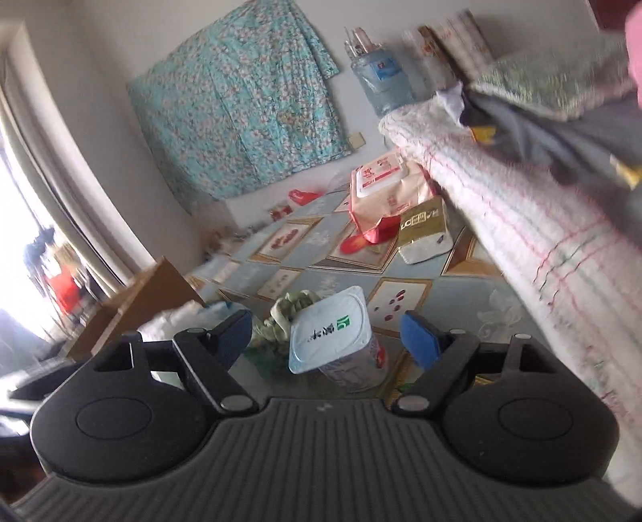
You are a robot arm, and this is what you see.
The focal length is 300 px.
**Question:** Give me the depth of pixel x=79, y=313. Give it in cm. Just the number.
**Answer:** 153.7

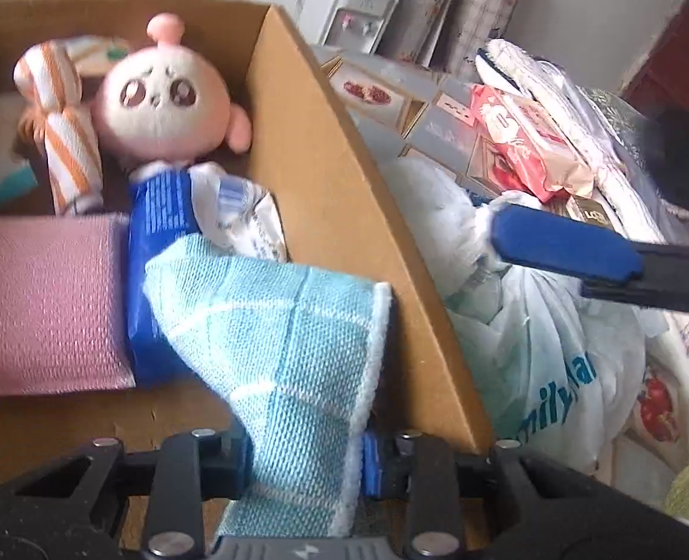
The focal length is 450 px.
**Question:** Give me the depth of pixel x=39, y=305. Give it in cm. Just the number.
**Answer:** 17.4

